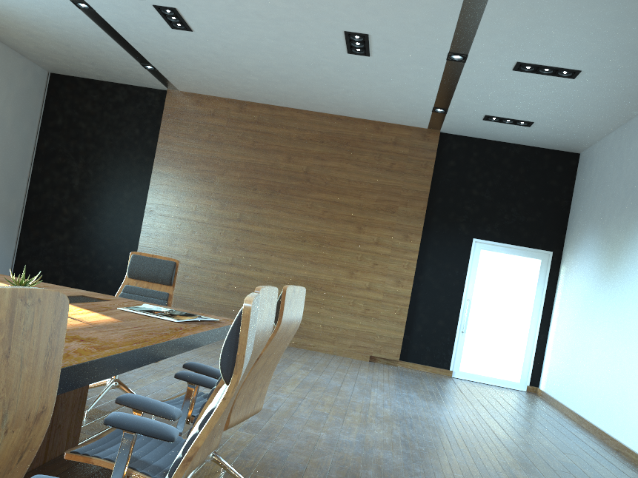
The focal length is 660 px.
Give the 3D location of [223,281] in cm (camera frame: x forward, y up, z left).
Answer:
(1040, -68, 152)

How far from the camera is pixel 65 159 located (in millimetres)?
10905

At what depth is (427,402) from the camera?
7.33 meters

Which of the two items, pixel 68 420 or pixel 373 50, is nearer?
pixel 68 420

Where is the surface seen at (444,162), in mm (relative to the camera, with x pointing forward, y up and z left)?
(10289, 1190, -1946)

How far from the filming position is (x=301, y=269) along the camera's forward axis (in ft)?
33.8

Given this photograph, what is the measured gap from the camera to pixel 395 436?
533cm

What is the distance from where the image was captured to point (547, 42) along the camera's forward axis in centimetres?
623

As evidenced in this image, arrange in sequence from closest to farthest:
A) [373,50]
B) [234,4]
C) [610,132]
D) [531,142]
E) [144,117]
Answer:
[234,4]
[373,50]
[610,132]
[531,142]
[144,117]

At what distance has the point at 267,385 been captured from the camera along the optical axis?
354cm

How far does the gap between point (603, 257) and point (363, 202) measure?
3629 millimetres

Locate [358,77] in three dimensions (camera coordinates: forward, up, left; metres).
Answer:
(8.30, 2.02, -0.49)

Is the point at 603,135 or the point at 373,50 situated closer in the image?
the point at 373,50

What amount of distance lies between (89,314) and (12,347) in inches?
103

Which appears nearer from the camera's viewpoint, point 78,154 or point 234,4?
point 234,4

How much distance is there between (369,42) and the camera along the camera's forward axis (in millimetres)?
7050

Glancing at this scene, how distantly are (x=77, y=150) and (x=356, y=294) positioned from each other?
17.1 ft

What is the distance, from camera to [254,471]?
3.77 metres

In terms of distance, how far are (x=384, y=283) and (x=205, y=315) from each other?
610cm

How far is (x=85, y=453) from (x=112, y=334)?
0.57 metres

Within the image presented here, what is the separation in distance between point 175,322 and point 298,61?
523 cm

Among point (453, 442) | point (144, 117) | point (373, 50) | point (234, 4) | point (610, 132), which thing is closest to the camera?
point (453, 442)

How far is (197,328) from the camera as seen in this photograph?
3514 mm
